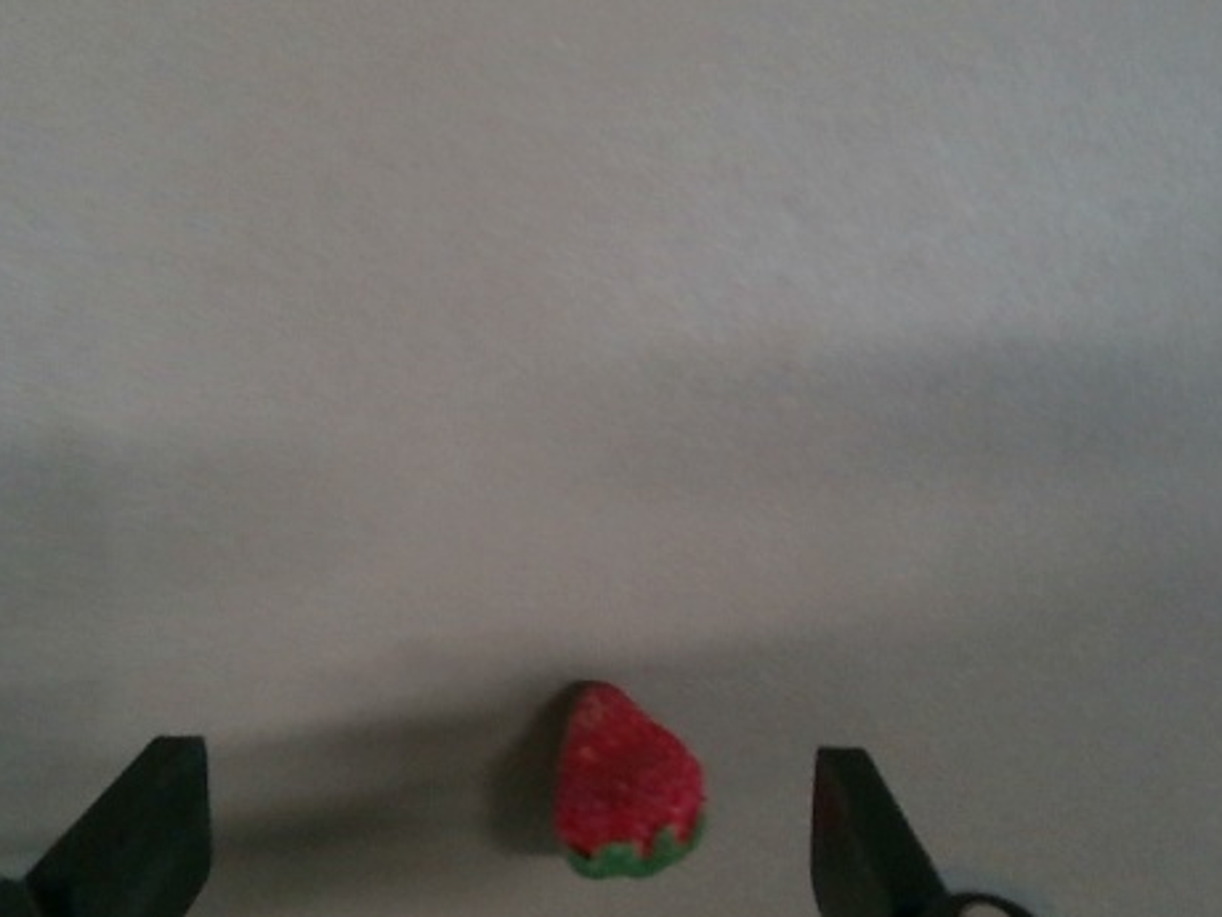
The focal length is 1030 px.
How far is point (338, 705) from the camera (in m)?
0.211
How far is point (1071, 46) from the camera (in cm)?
22.5
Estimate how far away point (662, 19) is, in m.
0.213
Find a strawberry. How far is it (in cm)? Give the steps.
Position in the image: (630, 788)
Edges: (629, 697), (629, 875)
Size in pixels = 875 - 697 = 178 px
Actual size ≈ 3.4 cm
Depth = focal length × actual size / size in pixels = 1030 × 3.4 / 178 = 19.7 cm
